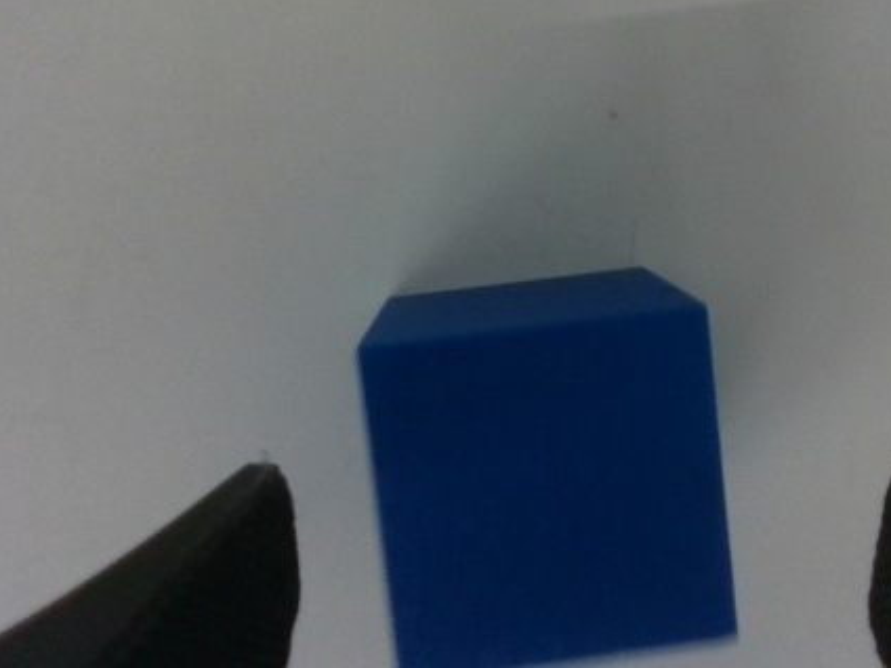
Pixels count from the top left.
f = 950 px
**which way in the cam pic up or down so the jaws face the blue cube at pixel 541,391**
Up

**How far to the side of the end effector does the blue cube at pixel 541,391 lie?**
Left by 5 mm

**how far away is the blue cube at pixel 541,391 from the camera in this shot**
123 mm

